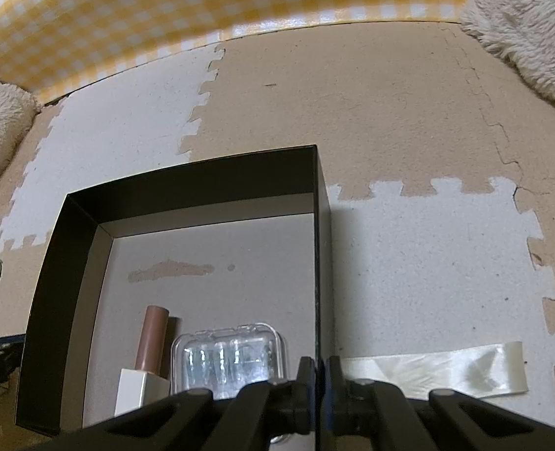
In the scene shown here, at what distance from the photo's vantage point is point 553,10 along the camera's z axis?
22.2 centimetres

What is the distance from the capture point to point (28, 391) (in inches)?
7.30

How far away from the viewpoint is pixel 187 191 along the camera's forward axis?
25.7cm

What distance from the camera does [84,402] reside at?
0.232 m

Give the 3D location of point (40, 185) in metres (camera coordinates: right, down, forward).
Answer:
(-0.315, -0.063, 0.410)

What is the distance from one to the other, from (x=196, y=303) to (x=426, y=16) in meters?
0.439

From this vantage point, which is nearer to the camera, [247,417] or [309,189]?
[247,417]

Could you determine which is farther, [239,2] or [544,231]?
[239,2]

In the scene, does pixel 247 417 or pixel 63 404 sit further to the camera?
pixel 63 404

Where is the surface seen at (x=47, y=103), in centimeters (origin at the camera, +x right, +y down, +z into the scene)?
(-42.6, -23.6, 55.1)

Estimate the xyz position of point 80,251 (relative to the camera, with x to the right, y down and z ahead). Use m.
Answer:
(-0.161, 0.016, 0.266)

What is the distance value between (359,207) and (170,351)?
0.171 m

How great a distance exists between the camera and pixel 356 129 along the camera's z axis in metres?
0.311

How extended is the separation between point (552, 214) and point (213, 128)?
0.318 metres

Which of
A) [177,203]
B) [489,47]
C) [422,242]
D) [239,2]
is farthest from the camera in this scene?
[239,2]

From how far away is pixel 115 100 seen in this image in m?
0.460

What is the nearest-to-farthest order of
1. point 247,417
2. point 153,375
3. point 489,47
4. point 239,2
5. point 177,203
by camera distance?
point 247,417 < point 153,375 < point 177,203 < point 489,47 < point 239,2

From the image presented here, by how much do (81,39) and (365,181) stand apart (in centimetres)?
47.8

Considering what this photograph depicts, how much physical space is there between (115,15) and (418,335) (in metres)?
0.524

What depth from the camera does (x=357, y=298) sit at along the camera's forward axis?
22.9cm

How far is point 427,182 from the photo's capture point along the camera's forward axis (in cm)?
26.5

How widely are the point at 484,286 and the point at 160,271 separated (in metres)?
0.237

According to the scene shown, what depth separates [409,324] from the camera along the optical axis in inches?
8.32
